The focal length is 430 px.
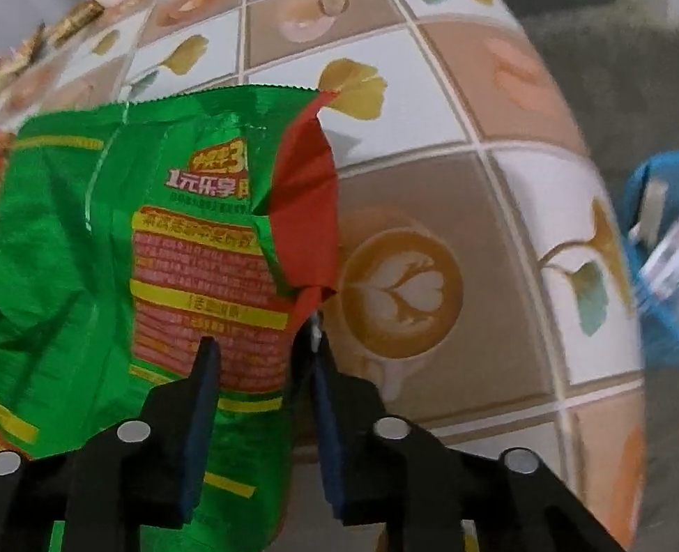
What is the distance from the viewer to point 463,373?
13.7 cm

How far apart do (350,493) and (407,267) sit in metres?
0.100

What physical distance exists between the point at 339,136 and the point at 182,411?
0.151 metres

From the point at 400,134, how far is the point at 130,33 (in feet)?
0.999

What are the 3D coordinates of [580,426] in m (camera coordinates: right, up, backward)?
(0.081, -0.050, -0.120)

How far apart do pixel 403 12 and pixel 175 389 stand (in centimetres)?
25.4

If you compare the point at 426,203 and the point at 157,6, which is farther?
the point at 157,6

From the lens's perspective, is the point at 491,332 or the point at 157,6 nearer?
the point at 491,332

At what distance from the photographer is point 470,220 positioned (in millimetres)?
161

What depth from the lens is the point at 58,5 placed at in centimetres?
80.6

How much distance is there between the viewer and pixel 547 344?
13.4 cm

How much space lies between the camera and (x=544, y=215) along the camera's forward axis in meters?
0.156

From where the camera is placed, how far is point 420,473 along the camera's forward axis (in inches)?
2.73

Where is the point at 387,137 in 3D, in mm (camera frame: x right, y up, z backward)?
(23, 62, -188)

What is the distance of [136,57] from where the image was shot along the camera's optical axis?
29.0 centimetres

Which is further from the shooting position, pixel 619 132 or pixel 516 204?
pixel 619 132

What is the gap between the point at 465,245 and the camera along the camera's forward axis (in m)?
0.157

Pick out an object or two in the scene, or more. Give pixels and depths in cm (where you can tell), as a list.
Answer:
- green snack bag (127, 263)
- worktop (498, 123): 18.0 cm
